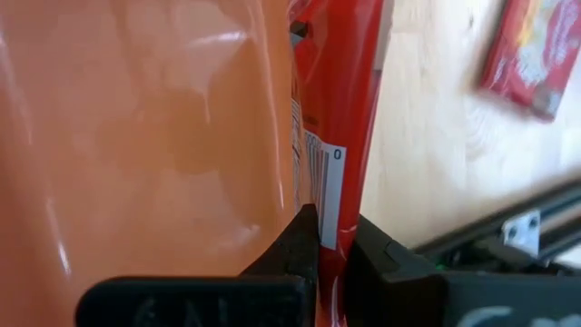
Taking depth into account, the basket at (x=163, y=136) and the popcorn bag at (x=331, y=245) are 5 inches apart.
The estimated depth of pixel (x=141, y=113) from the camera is 6 inches.
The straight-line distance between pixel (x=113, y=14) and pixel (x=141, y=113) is 2 inches.
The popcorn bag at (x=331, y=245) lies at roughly 3 inches from the camera.
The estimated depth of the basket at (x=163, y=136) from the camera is 7 inches.
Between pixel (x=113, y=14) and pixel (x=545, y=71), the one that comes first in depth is pixel (x=113, y=14).
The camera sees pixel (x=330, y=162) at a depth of 3 inches.
